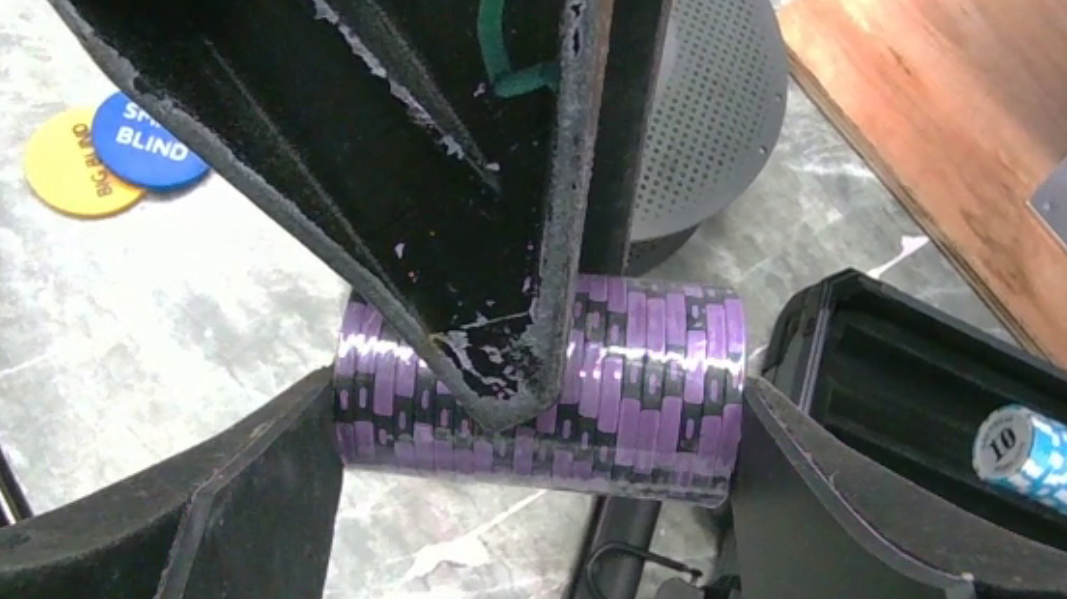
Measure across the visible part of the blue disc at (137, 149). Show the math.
Actual size ≈ 4.5 cm
Edges: (95, 114), (181, 186)
Apparent size = sqrt((181 - 95)^2 + (186 - 114)^2) = 112 px
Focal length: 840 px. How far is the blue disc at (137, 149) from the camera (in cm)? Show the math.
Distance = focal length * actual size / apparent size = 840 * 4.5 / 112 = 33.8 cm
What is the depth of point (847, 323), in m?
0.39
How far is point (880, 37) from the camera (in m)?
0.48
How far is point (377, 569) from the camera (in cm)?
32.8
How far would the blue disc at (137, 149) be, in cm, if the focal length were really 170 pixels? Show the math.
Distance = focal length * actual size / apparent size = 170 * 4.5 / 112 = 6.8 cm
